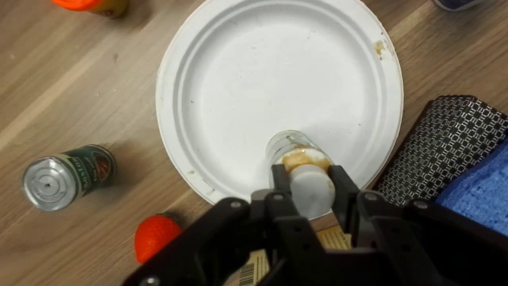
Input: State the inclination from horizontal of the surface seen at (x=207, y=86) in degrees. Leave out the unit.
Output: 6
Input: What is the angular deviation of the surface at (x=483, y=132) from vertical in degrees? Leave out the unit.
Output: 81
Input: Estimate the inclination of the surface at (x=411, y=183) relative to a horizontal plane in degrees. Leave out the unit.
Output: 79
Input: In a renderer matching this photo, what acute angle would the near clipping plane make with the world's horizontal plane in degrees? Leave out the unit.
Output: 9
